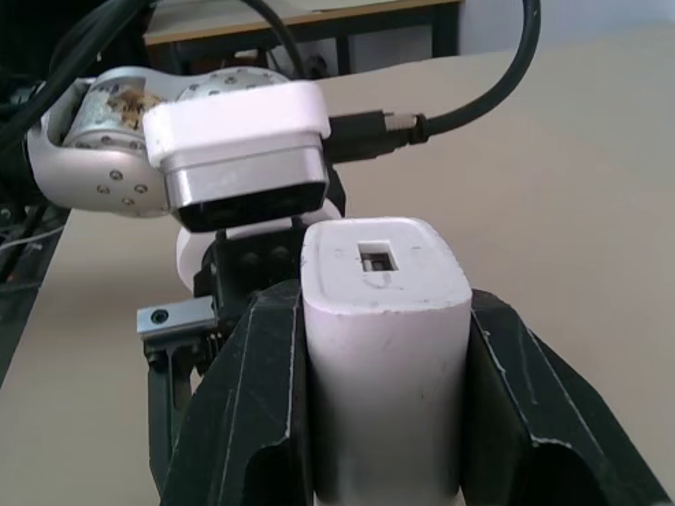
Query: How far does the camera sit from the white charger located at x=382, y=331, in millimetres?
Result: approximately 67 millimetres
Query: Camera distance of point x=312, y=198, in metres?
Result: approximately 0.158 metres
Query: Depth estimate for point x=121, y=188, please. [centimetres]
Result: approximately 23.8 centimetres
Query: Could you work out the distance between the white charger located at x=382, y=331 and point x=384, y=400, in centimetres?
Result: approximately 1.0 centimetres
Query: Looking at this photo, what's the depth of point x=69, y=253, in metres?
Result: approximately 0.391 metres
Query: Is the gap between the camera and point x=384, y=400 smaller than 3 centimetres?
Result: nope
